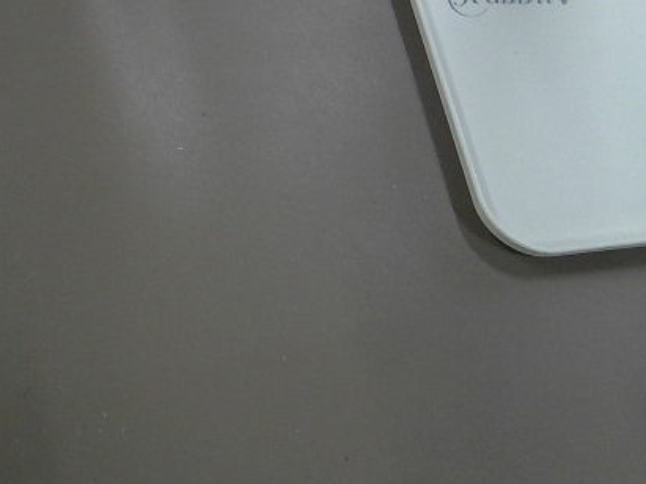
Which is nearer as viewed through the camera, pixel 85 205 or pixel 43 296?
pixel 43 296

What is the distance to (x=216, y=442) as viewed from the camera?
0.303 metres

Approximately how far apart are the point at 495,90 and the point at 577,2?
0.102m

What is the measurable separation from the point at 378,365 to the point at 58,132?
0.185 meters

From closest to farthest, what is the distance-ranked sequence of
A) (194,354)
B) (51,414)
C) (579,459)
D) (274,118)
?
1. (51,414)
2. (194,354)
3. (579,459)
4. (274,118)

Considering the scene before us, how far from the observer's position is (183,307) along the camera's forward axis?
0.323 metres

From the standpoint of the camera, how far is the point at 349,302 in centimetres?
34.5

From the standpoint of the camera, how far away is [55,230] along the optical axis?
322mm

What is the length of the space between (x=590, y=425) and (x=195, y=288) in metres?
0.196

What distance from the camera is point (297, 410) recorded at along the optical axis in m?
0.317

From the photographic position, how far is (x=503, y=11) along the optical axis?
44.8cm

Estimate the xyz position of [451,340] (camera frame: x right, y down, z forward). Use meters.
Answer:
(0.061, 0.047, 0.351)

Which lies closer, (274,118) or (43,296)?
(43,296)

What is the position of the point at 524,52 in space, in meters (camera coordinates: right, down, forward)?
(0.119, -0.112, 0.438)

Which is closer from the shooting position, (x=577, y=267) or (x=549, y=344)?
(x=549, y=344)

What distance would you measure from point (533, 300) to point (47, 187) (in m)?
0.241

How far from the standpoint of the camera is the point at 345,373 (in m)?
0.330

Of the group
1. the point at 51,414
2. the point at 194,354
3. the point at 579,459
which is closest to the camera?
the point at 51,414

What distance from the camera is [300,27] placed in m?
0.405

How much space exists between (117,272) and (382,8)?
222 mm

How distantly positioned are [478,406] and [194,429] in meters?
0.131

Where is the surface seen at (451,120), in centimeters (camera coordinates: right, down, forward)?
(6.8, -6.5, 39.3)

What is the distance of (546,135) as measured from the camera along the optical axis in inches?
16.37
